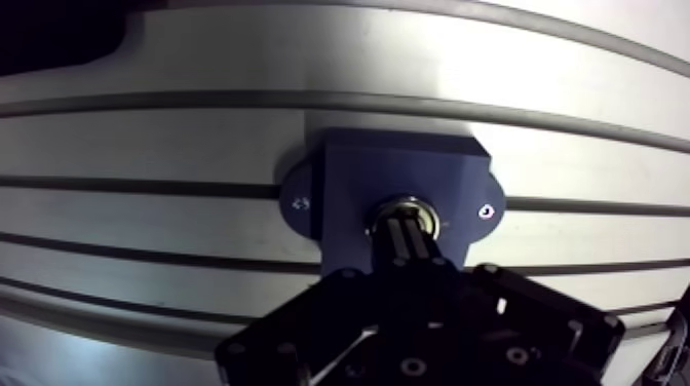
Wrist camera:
> Give me the range from the camera to the housing seen at (x=400, y=169).
About 17.0 cm.
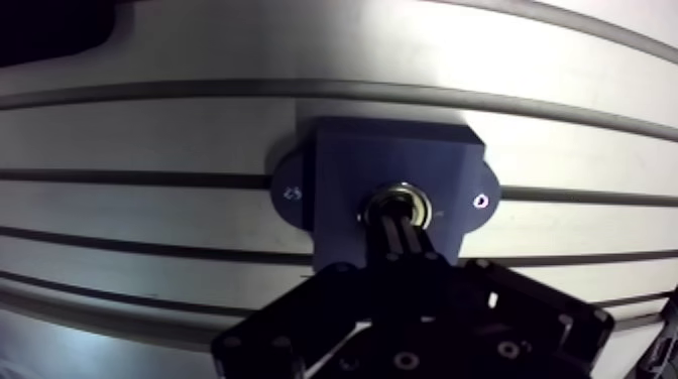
> Give me the range from the camera to the bearing seen at (x=403, y=186).
About 16.8 cm.
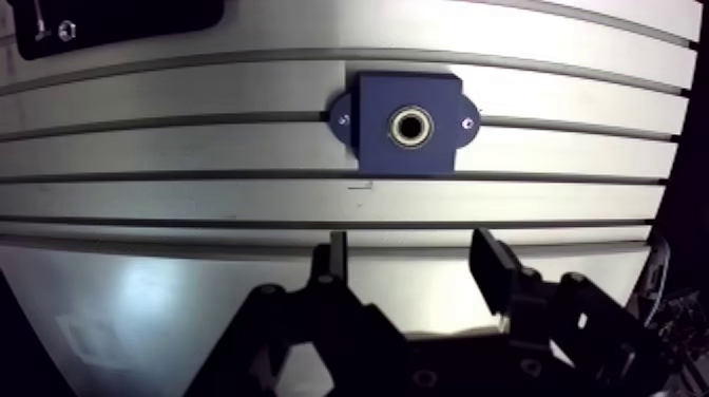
> Give me the range from the camera to point (x=400, y=285).
About 38.4 cm.
